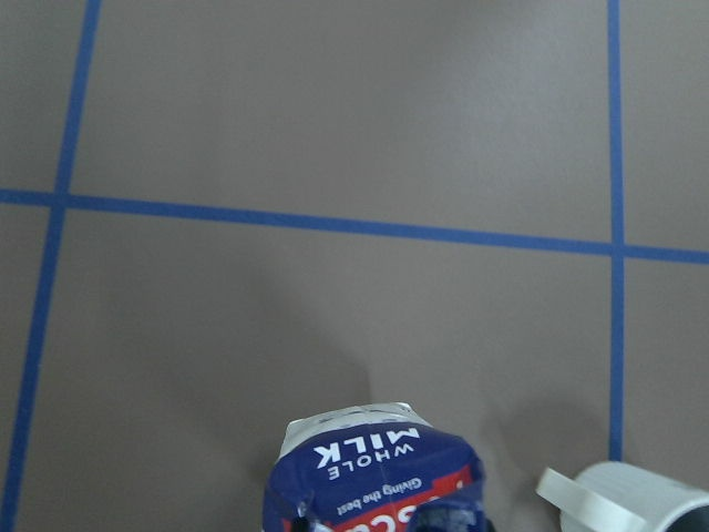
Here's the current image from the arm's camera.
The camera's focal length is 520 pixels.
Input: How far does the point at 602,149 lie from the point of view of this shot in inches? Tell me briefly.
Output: Its depth is about 15.7 inches.
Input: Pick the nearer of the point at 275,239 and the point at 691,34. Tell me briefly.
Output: The point at 275,239, I think.
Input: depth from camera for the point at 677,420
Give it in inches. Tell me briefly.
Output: I'd say 14.8 inches.
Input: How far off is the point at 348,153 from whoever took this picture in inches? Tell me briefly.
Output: Maybe 14.8 inches.
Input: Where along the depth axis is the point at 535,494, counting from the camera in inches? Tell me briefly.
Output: I'd say 14.1 inches.
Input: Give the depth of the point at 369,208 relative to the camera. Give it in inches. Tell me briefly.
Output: I'd estimate 14.6 inches.
